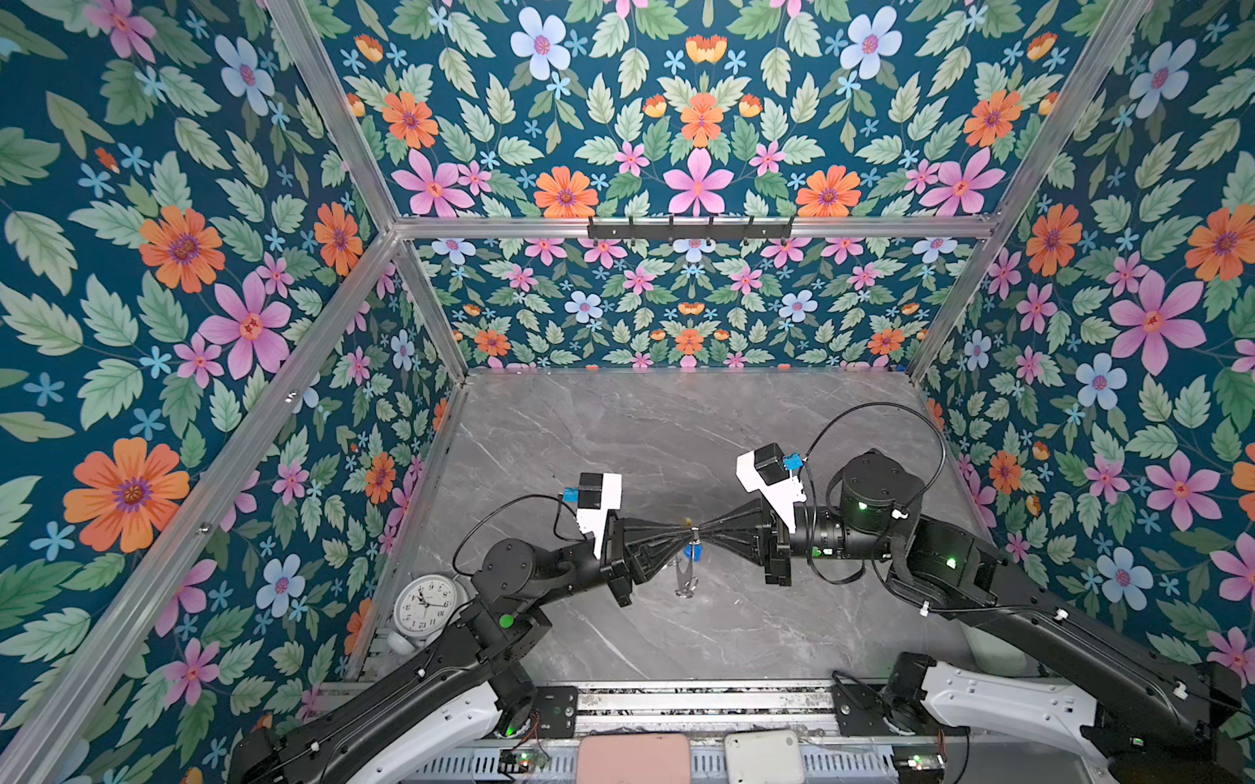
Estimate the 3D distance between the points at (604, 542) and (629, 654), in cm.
38.3
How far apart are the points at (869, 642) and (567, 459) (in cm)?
68.5
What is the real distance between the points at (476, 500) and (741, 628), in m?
0.589
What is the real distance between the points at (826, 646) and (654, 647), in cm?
29.6
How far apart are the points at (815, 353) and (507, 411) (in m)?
0.788
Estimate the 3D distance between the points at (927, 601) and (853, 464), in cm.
14.4
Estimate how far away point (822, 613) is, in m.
0.860
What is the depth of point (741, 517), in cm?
52.9
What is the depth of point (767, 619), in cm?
85.1
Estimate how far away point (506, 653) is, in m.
0.541
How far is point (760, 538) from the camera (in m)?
0.515
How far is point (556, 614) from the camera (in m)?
0.859
